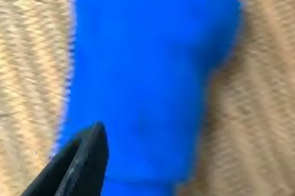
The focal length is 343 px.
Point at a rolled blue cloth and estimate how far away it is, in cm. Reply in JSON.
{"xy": [153, 67], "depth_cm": 20.1}
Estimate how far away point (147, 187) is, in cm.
21.0
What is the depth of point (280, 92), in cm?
26.0
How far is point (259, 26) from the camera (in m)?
0.265
